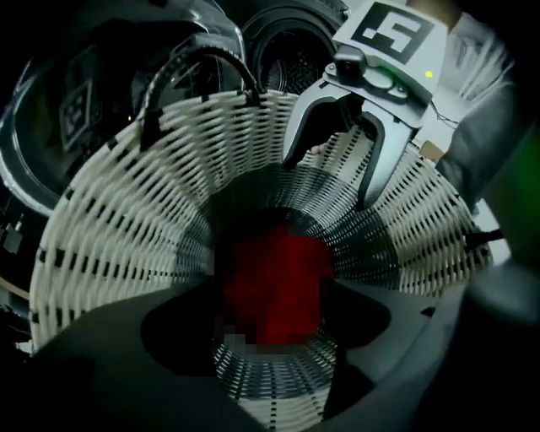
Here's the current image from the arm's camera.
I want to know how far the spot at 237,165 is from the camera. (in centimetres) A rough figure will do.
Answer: Its depth is about 19 cm.
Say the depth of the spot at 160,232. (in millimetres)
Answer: The spot at 160,232 sits about 110 mm away.
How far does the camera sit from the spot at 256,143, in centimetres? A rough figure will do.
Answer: I'd estimate 18 cm.
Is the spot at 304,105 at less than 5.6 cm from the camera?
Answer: no
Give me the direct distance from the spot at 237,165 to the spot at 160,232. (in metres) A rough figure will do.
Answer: Approximately 0.14 m.
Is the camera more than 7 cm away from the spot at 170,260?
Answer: yes
